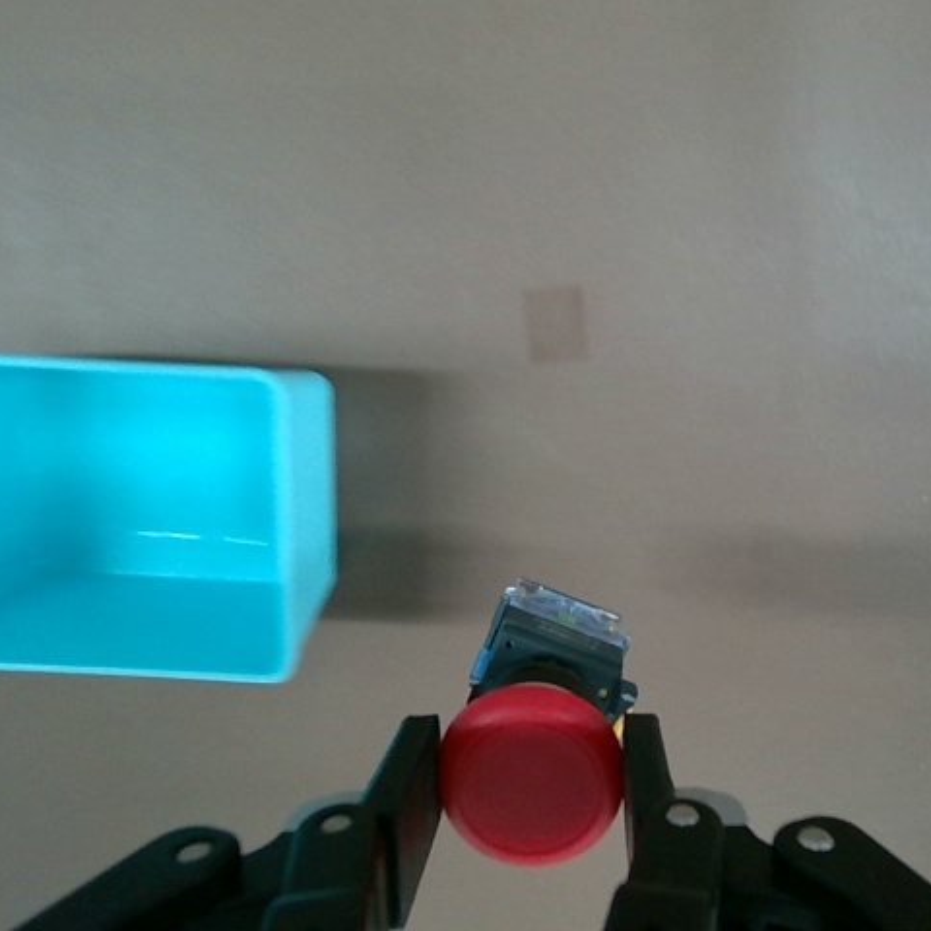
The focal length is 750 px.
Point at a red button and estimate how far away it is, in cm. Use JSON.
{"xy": [530, 765], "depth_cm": 14.7}
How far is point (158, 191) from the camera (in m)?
0.287
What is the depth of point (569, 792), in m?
0.148
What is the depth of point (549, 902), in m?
0.362
